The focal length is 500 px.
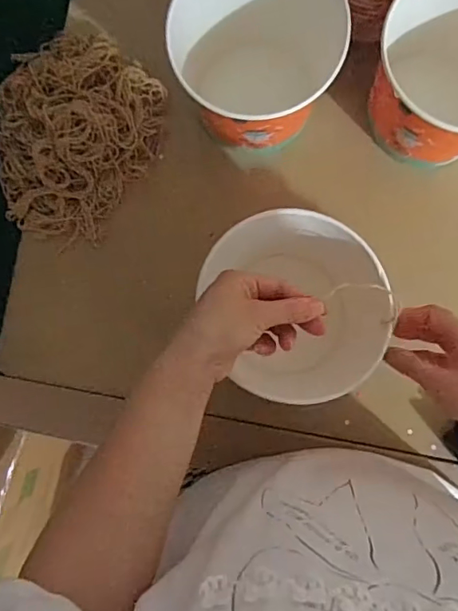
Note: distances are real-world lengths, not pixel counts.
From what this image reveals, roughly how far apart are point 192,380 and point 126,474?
7.5 centimetres

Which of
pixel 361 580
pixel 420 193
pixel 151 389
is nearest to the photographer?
pixel 361 580

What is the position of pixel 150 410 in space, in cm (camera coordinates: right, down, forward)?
(-5.3, 7.1, 33.9)

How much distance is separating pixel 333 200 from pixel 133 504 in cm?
40.5

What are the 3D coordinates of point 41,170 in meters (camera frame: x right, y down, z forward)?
(-0.204, -0.147, 0.539)

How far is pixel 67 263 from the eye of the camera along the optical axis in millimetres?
593

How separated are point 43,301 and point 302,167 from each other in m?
0.338

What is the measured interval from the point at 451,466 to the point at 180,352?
13.90 inches

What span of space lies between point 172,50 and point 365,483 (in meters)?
0.402

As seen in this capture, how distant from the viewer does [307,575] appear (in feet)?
0.844

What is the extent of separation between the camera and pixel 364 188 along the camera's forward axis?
0.591 m

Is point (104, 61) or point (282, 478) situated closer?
point (282, 478)

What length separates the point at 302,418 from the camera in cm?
53.6

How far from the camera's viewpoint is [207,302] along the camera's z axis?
0.363 m

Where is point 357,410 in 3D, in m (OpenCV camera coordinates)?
(0.138, 0.113, 0.546)

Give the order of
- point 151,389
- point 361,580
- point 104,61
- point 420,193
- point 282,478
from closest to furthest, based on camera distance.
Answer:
point 361,580 < point 151,389 < point 282,478 < point 104,61 < point 420,193

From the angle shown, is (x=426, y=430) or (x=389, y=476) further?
(x=426, y=430)

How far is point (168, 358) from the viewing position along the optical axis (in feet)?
1.123

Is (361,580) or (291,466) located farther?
(291,466)

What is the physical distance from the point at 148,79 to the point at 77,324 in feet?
0.970

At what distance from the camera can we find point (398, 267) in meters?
0.610

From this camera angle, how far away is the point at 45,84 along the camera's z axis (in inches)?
21.13

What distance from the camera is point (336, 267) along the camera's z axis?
0.526 m
